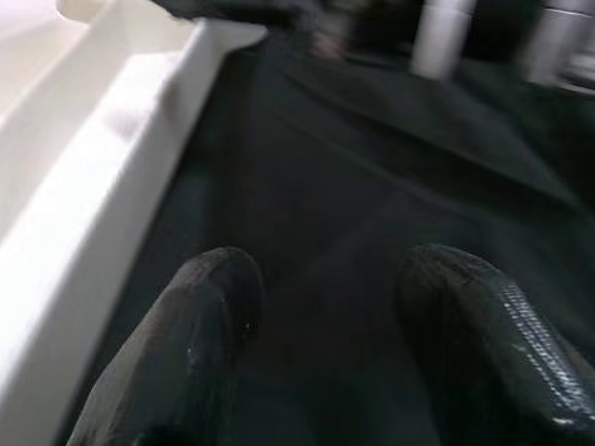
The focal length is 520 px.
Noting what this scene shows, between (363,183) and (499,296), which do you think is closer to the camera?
(499,296)

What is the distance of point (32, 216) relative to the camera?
183 mm

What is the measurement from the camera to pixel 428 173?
0.238 meters

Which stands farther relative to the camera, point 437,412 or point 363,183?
point 363,183

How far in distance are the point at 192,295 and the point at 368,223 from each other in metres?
0.147

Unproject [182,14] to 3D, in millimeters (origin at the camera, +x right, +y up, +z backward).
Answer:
(-35, 63, -158)

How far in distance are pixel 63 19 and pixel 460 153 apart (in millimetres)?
192

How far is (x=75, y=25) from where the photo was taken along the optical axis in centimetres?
23.0

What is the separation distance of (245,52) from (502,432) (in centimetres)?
26.4

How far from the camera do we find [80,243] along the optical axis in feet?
0.443

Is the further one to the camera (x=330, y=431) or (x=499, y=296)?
(x=330, y=431)

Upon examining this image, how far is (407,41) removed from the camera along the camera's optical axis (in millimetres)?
157

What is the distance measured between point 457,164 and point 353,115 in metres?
0.057

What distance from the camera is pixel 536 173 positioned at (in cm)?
24.1

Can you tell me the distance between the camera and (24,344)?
11.1 cm

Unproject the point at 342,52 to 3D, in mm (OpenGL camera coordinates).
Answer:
(14, 51, -157)

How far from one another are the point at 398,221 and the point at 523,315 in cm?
14.9

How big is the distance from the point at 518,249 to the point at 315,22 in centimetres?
12.3

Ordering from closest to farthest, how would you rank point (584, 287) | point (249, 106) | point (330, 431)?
point (330, 431) < point (584, 287) < point (249, 106)

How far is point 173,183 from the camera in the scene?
8.35 inches

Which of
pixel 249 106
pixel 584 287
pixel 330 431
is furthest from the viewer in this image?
pixel 249 106

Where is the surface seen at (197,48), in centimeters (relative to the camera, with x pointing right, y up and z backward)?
(-4.3, 7.5, -22.2)

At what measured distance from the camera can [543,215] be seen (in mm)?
224
